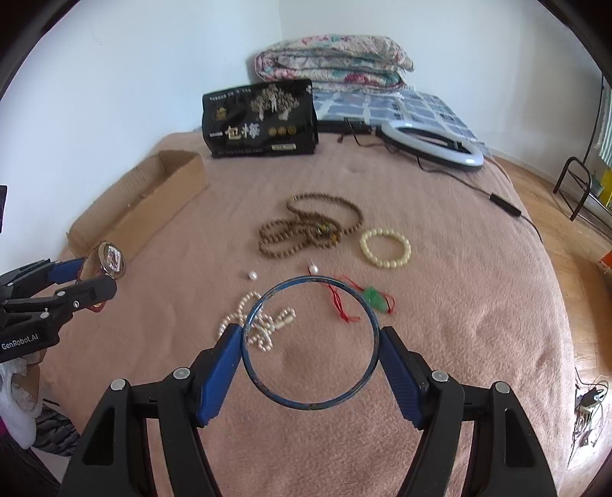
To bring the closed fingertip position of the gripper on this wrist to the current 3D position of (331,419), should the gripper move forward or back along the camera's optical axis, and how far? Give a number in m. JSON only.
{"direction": "forward", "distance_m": 0.029}

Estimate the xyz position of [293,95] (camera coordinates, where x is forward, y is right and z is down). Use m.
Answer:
(0.349, -0.027, -0.313)

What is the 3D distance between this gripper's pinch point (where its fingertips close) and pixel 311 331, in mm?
82

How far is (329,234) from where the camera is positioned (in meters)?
0.27

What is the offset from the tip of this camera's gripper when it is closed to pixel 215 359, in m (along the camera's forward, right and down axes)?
(-0.050, -0.036, -0.001)

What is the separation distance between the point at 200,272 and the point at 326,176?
0.808 feet

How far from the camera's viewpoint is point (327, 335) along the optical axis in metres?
0.20

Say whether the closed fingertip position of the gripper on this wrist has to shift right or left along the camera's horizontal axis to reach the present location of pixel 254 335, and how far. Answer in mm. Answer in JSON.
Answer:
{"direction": "left", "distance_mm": 51}

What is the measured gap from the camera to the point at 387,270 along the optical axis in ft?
0.80

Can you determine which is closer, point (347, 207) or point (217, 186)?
point (347, 207)

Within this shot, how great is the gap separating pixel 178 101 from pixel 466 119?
1.66m

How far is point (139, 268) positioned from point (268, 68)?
1.11 m

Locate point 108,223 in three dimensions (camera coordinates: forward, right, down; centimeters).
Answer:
(33.2, -39.4, -8.3)

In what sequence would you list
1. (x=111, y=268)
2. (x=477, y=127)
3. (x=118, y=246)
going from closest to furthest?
(x=111, y=268) < (x=118, y=246) < (x=477, y=127)

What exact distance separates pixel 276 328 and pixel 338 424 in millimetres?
103

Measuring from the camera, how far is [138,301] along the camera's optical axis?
0.775ft

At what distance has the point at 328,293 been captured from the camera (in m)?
0.23

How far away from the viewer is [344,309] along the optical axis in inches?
8.66

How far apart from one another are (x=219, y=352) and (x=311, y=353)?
0.13 meters

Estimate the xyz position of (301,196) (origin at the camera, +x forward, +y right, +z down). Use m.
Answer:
(0.327, -0.009, -0.098)

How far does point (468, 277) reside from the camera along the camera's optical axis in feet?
0.75

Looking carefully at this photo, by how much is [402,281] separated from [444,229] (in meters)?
0.11

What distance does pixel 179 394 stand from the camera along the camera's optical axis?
0.06 meters

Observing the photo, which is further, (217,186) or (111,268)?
(217,186)

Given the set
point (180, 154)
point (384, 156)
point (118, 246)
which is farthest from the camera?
point (384, 156)

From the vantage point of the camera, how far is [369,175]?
36.3 centimetres
